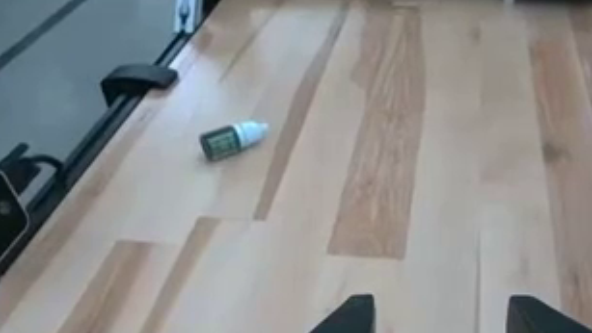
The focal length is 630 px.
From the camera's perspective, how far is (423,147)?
449 millimetres

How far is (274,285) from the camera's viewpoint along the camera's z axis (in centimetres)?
35.5

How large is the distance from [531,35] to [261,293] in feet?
1.26

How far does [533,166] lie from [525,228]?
0.216ft

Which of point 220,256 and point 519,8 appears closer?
point 220,256

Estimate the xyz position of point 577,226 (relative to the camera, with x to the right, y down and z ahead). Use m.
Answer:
(0.172, 0.036, 0.364)

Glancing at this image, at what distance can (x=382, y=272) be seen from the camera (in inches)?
13.91

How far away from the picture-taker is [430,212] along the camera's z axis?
0.39 meters

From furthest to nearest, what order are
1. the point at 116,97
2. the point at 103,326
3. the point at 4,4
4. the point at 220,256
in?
the point at 4,4 → the point at 116,97 → the point at 220,256 → the point at 103,326

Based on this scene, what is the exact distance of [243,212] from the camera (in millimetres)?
410

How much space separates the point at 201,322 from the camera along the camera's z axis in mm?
339

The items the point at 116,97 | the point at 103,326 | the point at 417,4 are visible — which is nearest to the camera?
the point at 103,326

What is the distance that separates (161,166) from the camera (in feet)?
1.52

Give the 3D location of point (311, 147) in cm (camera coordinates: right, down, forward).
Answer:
(1.2, -1.3, 46.4)

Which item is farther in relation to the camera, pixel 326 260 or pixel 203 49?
pixel 203 49

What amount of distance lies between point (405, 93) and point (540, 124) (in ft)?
0.37

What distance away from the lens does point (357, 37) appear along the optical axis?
60.6cm

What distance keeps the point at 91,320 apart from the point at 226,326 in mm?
75

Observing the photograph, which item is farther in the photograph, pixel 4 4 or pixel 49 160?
pixel 4 4

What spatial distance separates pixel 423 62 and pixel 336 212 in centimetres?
21.5

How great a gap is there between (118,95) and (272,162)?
182 millimetres

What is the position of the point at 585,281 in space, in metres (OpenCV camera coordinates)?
(0.160, 0.064, 0.327)

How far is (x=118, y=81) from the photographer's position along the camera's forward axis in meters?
0.56
